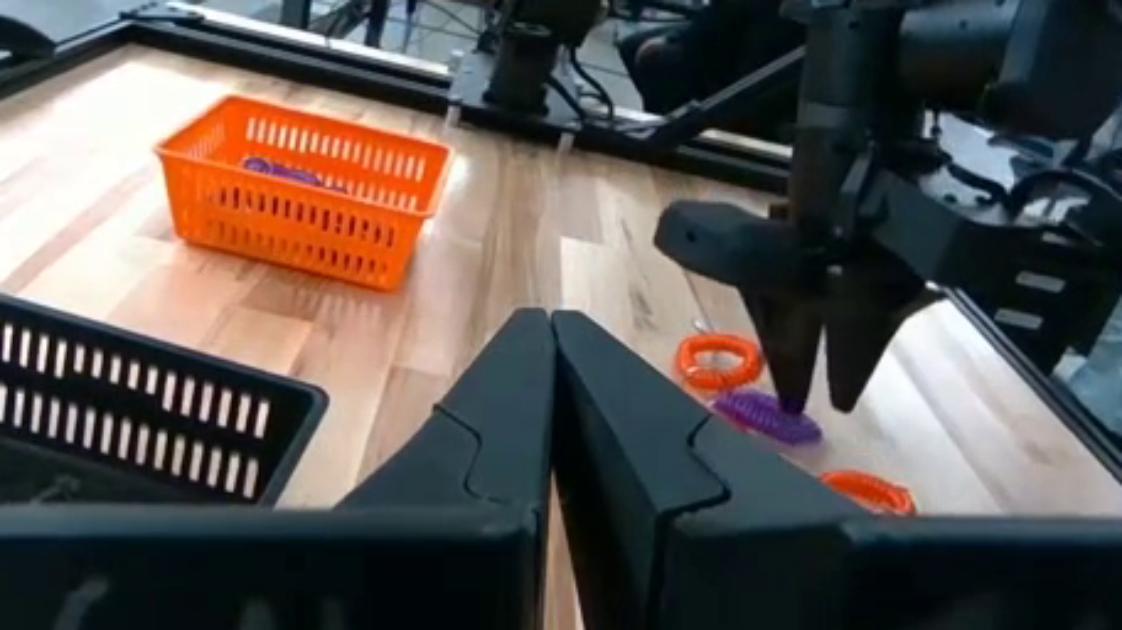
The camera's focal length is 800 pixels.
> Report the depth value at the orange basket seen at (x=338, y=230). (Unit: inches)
About 16.9 in.
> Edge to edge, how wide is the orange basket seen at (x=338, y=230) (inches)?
It's about 5.6 in across.
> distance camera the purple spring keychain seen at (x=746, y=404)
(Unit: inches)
The depth is 16.2 in.
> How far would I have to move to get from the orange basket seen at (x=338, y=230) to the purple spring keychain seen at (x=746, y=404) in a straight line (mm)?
My estimate is 233 mm.
